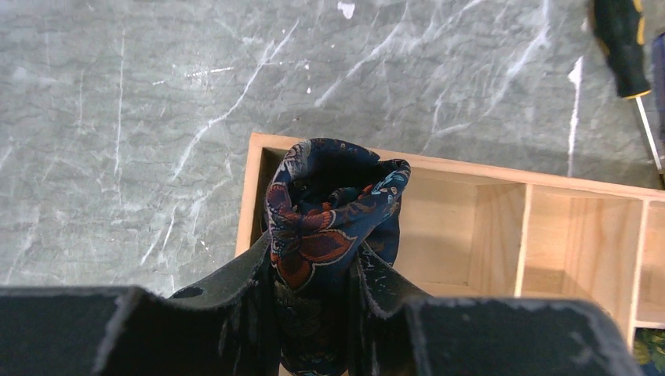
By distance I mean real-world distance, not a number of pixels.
The spot at pixel (x=299, y=157) and the spot at pixel (x=55, y=207): distance?
Answer:
Straight line: 7.5 inches.
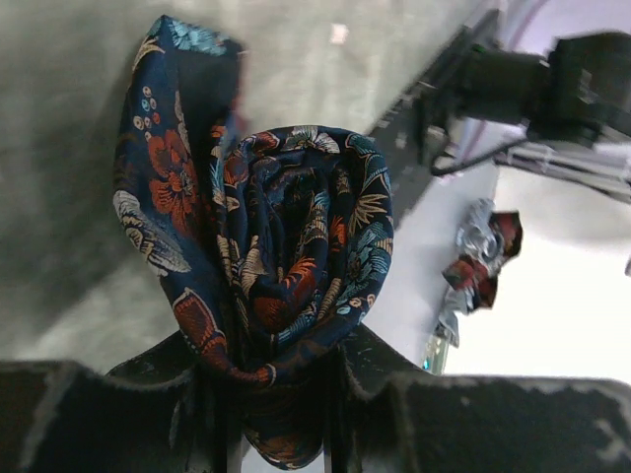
The spot at pixel (x=81, y=330) and the spot at pixel (x=591, y=209): distance?
Answer:
Straight line: 42.8 inches.
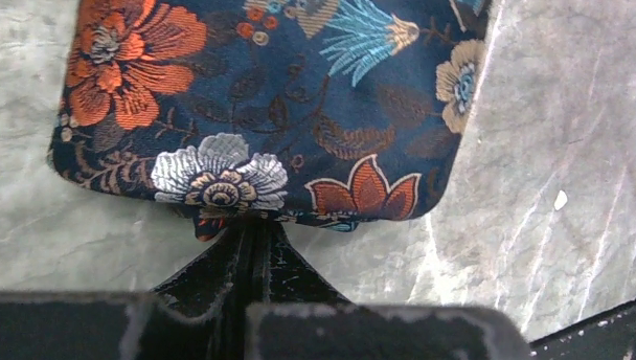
The spot at pixel (x=429, y=156) and the spot at pixel (x=135, y=19): distance?
Answer:
Straight line: 2.7 inches.
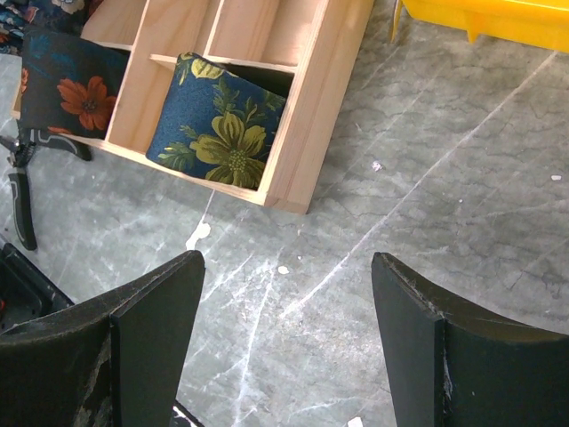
The spot at pixel (x=532, y=28) and the spot at pixel (x=518, y=127): distance?
Answer:
Straight line: 2.0 inches.
